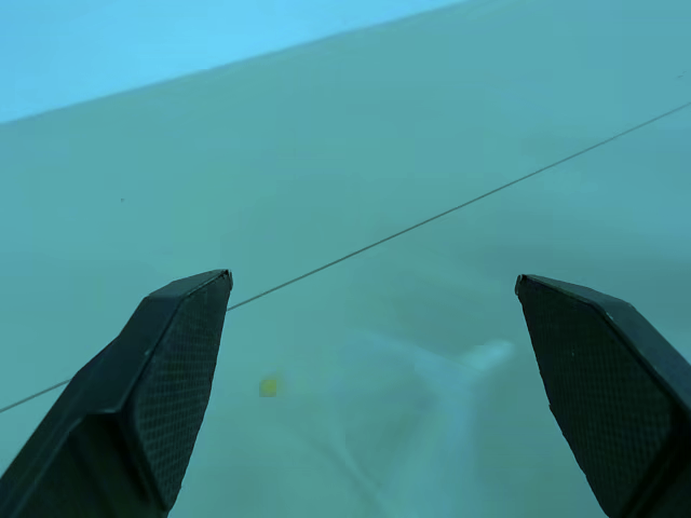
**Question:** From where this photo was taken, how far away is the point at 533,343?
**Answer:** around 0.093m

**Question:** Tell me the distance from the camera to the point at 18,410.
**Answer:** around 0.179m

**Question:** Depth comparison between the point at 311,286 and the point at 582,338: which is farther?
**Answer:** the point at 311,286

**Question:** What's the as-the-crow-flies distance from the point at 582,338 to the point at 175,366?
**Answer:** around 0.069m

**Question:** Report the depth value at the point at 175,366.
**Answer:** around 0.068m

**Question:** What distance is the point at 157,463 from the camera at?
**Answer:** around 0.062m

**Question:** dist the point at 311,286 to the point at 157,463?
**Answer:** around 0.159m

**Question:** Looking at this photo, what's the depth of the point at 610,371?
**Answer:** around 0.067m

